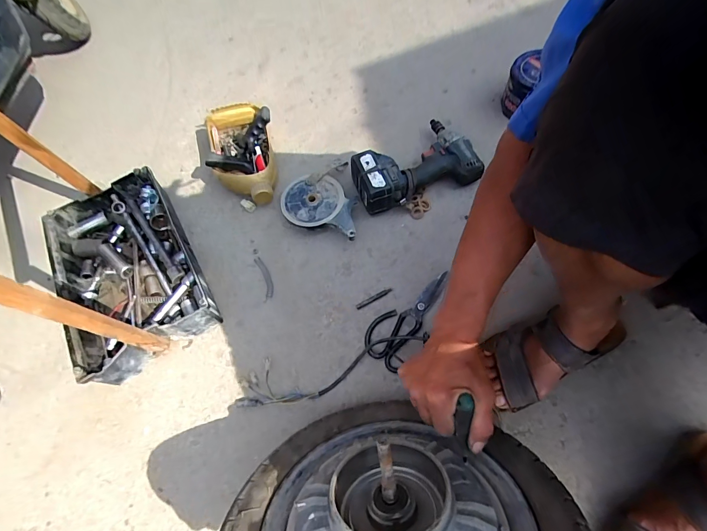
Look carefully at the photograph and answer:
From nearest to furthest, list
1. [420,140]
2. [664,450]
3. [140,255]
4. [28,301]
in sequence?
[28,301], [664,450], [140,255], [420,140]

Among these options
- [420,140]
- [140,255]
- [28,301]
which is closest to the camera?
[28,301]

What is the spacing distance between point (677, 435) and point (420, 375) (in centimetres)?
40.3

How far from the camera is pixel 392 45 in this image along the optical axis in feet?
2.554

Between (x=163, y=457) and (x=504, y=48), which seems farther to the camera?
(x=504, y=48)

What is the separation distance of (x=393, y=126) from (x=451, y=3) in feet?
1.137

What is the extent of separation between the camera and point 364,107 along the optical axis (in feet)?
2.434

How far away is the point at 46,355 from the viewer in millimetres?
604

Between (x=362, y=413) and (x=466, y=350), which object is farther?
(x=362, y=413)

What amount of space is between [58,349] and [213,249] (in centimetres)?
30.8

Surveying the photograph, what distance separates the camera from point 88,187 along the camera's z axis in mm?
624

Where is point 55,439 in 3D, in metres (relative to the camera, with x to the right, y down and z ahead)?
(-0.473, 0.276, 0.552)

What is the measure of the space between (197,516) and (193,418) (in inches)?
5.17

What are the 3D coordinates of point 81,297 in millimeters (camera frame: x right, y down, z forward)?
(-466, 56, 596)

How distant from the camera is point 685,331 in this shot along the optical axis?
53.7cm

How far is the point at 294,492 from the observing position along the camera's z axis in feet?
1.304

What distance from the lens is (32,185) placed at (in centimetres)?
75.3

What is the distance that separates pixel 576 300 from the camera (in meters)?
0.400

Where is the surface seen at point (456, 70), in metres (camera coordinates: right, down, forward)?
(0.224, -0.425, 0.759)

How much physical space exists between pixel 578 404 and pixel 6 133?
91.7 cm

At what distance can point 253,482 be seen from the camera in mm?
401

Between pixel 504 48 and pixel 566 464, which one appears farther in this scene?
pixel 504 48

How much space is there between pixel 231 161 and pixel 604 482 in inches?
30.79
